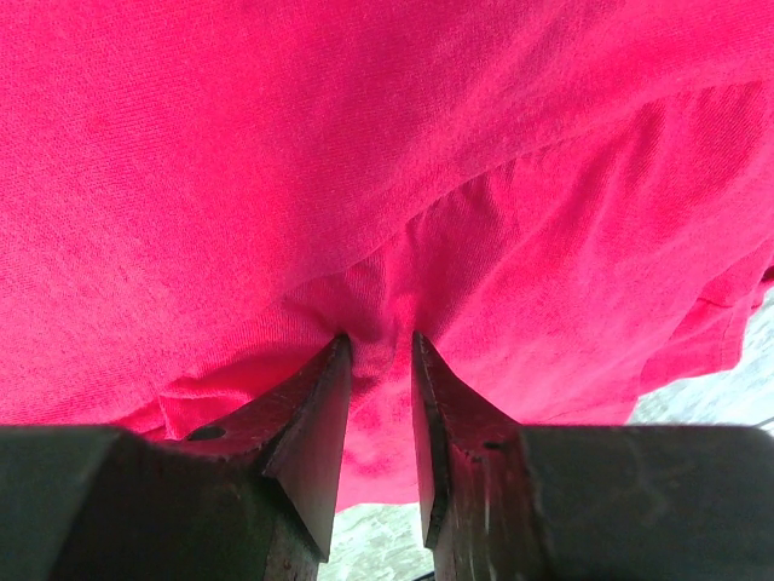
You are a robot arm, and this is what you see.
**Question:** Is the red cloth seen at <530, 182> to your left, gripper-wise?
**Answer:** no

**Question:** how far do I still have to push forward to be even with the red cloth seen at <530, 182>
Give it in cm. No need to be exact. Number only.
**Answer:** 2

